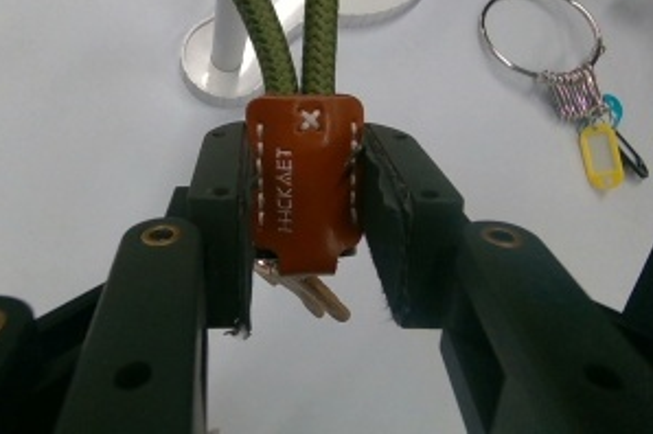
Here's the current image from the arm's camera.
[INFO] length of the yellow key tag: 0.05 m.
